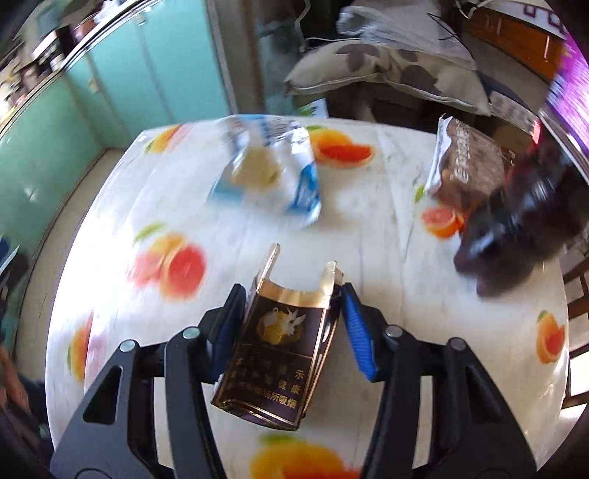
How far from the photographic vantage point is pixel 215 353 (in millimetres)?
67

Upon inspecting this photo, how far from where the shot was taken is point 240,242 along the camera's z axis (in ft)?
0.477

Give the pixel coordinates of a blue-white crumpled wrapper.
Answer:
[272, 173]

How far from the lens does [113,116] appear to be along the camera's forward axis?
0.768 m

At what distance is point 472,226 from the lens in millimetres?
114

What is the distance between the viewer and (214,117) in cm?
68.3

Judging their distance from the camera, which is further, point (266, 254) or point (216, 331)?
point (266, 254)

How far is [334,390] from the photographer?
9.6 cm

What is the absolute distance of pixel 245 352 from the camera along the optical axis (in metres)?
0.088

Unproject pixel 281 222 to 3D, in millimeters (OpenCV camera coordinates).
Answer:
(-8, -6, 152)

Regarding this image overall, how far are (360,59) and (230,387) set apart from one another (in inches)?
21.15

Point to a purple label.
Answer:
[572,95]

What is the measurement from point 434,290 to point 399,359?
8.4cm

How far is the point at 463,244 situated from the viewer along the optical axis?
0.122 meters

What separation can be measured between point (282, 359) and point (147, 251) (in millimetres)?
127

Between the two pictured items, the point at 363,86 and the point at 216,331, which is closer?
the point at 216,331

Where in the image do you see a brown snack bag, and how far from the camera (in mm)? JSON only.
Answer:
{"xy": [468, 166], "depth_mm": 132}

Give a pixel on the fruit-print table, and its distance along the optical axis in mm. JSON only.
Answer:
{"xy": [426, 404], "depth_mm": 84}

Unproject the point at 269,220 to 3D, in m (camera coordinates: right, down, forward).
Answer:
(-0.016, -0.007, 0.153)

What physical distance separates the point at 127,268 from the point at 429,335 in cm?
21.2
